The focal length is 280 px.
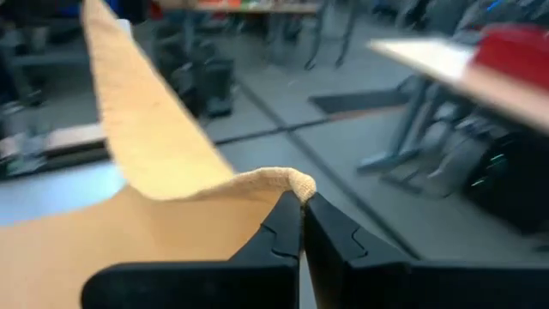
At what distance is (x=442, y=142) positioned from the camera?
99.87 inches

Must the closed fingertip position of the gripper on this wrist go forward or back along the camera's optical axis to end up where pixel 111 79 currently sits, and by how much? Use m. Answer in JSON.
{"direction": "forward", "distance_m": 0.176}

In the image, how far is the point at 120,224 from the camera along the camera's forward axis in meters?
0.444

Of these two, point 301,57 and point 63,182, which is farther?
point 301,57

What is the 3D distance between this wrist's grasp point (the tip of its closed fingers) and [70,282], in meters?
0.453

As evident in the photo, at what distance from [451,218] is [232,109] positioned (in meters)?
1.964

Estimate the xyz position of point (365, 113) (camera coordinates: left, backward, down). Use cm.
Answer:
(-92.9, -289.4, -44.4)

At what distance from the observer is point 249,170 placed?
2.015m

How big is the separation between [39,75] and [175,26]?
1403 mm

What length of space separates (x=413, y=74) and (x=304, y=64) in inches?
60.61

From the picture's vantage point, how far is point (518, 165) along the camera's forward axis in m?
1.687

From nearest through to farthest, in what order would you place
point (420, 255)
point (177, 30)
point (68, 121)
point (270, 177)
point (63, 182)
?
point (270, 177) < point (63, 182) < point (420, 255) < point (68, 121) < point (177, 30)

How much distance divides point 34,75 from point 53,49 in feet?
1.798

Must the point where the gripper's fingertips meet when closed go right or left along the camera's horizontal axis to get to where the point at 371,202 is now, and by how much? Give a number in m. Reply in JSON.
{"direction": "right", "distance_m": 0.623}

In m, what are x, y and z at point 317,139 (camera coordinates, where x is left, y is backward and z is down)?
(-0.358, -2.418, -0.147)

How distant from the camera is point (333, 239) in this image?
6.8 centimetres

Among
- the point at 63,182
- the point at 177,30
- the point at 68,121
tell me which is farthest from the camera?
the point at 177,30

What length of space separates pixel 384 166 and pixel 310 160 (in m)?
0.586

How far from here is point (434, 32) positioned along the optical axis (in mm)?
3144

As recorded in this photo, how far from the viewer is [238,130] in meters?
2.392

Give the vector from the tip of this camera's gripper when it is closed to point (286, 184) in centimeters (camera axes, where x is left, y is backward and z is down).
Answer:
(0.6, -1.4, -0.6)

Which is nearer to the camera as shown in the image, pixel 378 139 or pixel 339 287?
pixel 339 287

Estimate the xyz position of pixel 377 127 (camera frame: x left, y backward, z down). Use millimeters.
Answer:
(-971, -2686, -280)

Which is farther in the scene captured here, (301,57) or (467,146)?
(301,57)

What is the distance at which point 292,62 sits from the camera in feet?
12.583

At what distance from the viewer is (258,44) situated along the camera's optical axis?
14.112 feet

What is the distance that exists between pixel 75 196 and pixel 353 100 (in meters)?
2.892
